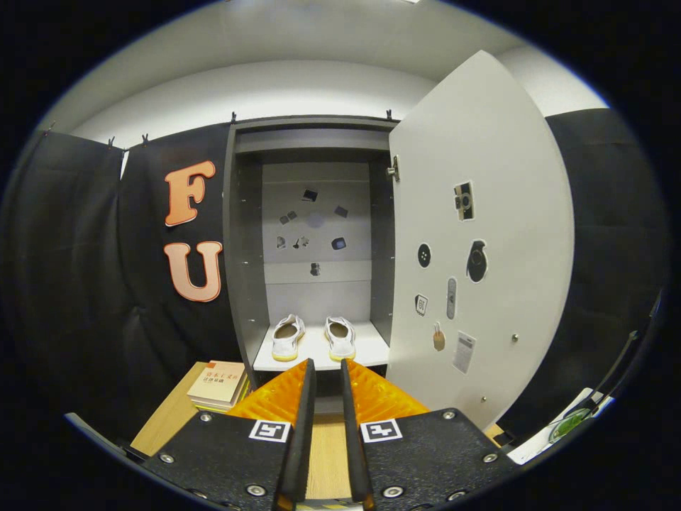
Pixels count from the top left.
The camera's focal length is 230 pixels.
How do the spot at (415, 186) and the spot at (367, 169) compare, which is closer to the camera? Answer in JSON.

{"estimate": "spot at (415, 186)"}

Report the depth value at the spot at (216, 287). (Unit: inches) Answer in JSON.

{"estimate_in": 33.7}

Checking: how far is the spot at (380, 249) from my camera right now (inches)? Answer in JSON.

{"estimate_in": 25.1}

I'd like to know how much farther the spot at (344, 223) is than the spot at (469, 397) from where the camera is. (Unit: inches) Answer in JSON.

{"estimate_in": 21.7}

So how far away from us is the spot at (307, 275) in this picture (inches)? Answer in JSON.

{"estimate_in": 28.7}

